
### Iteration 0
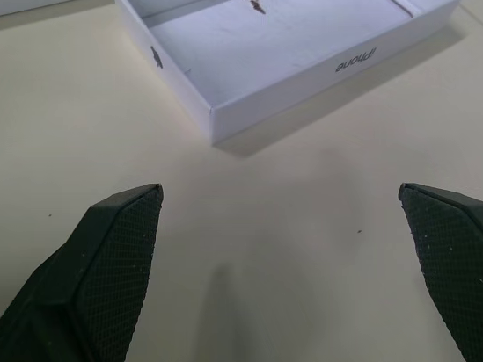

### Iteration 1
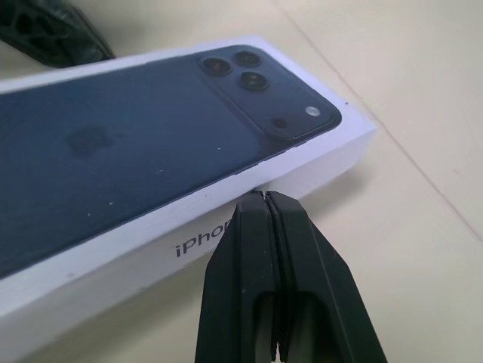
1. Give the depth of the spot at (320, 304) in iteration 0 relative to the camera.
12.5 cm from the camera.
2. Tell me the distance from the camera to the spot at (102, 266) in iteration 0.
Around 6.6 cm.
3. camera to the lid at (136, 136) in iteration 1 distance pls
Approximately 10.5 cm.
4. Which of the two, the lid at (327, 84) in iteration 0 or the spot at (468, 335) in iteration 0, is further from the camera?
The lid at (327, 84) in iteration 0 lies farther out.
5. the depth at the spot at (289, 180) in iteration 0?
Its depth is about 15.7 cm.
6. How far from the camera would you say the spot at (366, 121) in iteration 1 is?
That's 13.1 cm.
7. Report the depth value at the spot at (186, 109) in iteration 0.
17.1 cm.
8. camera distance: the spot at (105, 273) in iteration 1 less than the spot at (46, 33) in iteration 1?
yes
